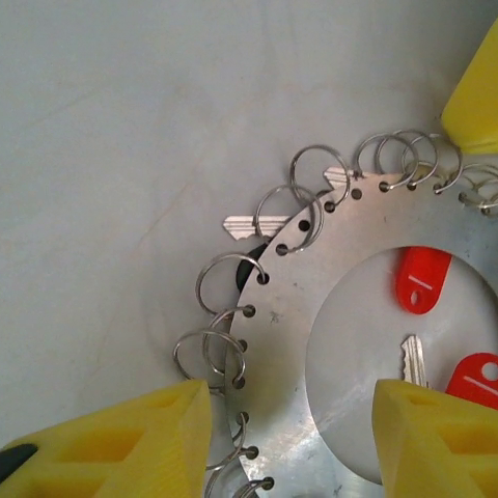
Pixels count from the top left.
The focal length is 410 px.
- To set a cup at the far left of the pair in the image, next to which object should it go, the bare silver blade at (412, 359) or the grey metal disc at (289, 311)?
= the grey metal disc
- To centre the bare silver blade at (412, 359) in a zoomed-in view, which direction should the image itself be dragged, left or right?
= left
